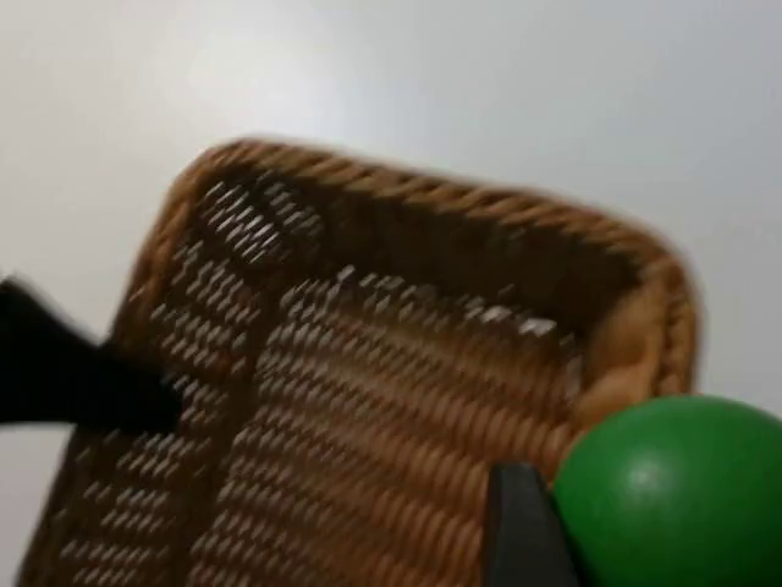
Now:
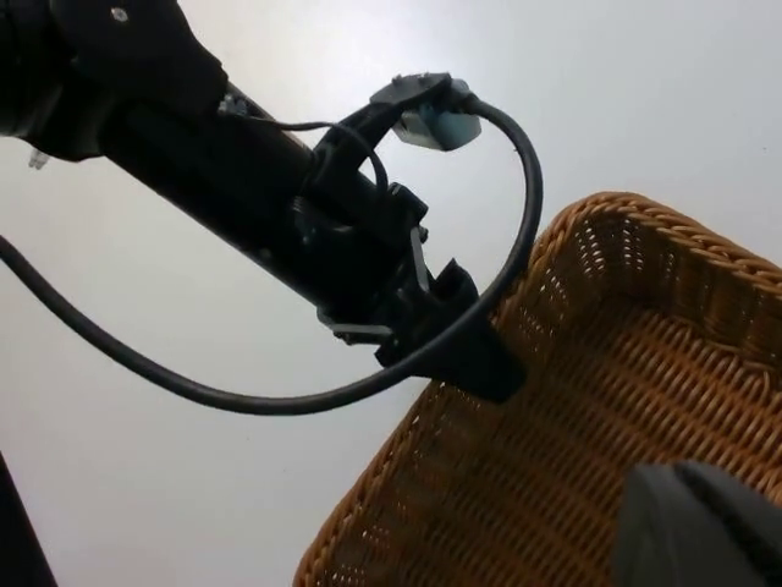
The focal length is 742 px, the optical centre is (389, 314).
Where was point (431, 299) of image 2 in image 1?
moved
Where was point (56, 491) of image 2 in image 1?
out of view
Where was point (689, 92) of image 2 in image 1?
[609, 50]
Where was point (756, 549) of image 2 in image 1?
on the gripper
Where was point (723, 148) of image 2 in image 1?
[648, 118]
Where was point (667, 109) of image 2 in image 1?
[583, 71]
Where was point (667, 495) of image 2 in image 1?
on the gripper
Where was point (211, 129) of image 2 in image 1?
moved
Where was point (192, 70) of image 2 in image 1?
moved
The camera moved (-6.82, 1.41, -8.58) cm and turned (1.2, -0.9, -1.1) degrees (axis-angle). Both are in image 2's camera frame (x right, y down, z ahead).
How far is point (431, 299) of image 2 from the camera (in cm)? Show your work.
Match in image 1: it moved, so can't triangulate
Depth by eye ~ 30.6 cm
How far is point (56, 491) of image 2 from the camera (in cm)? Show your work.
Match in image 1: out of view, so can't triangulate
Depth by eye ~ 54.1 cm
